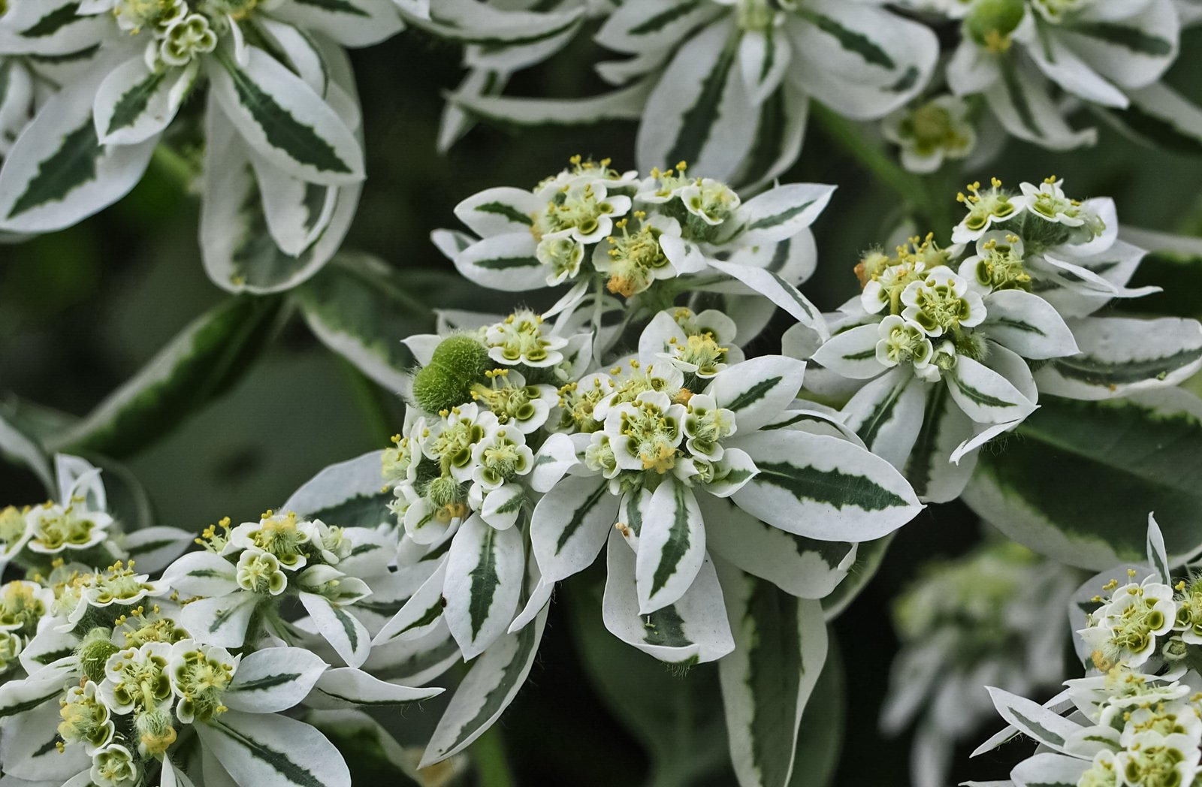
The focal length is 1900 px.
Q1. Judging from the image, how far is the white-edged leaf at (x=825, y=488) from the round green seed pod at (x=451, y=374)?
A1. 5 centimeters.

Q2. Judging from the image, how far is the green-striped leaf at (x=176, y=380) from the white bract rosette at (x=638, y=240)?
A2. 10 centimeters.

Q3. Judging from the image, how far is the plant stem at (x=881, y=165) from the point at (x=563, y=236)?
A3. 8 centimeters.

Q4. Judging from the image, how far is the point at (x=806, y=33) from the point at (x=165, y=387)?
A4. 11 centimeters.

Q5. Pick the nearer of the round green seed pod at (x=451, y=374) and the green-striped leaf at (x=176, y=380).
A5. The round green seed pod.

